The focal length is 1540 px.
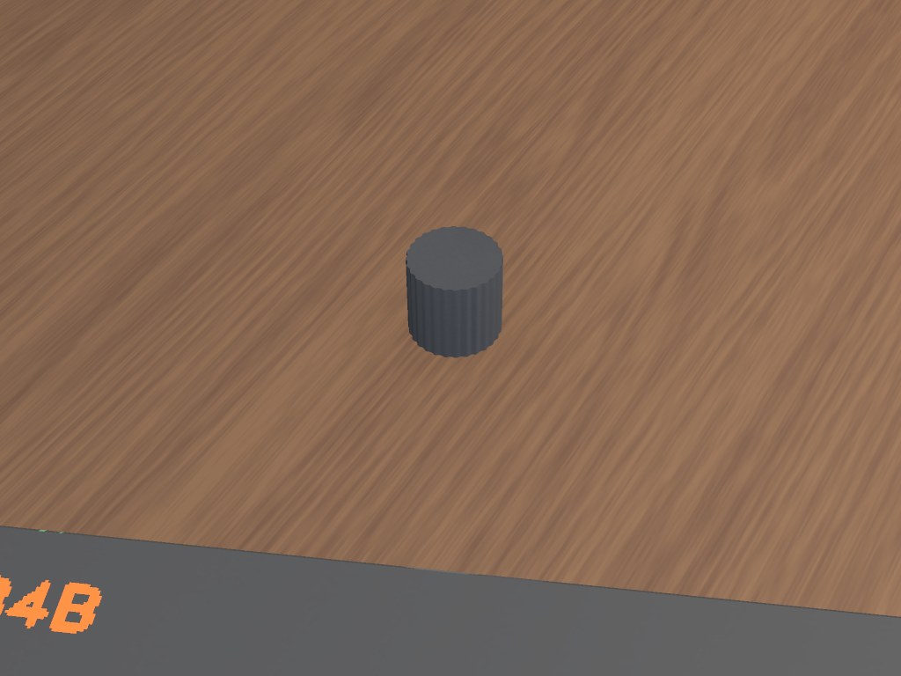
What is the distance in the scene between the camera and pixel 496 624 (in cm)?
16.8

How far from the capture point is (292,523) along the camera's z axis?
385 mm

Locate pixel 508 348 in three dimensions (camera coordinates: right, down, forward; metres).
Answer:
(0.016, 0.003, 0.428)

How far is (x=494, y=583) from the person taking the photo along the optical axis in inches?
6.76

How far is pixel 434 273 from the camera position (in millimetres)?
413

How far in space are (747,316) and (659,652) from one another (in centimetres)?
28.1

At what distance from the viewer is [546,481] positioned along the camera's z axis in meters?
0.394

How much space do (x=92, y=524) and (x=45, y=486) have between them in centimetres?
1.9

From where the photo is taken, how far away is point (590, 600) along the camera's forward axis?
0.557ft

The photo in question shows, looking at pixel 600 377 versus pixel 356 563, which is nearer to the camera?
pixel 356 563

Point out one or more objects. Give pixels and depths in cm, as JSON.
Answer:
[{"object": "cap", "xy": [454, 291], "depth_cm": 40.8}]

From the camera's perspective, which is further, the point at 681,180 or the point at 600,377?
the point at 681,180

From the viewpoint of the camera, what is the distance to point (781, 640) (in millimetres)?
166

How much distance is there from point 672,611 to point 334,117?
0.358 metres

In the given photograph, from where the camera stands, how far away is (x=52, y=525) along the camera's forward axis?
38.5 cm

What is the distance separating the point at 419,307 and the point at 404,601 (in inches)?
9.90

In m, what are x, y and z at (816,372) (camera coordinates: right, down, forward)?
(0.100, 0.009, 0.421)

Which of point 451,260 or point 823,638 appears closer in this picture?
point 823,638
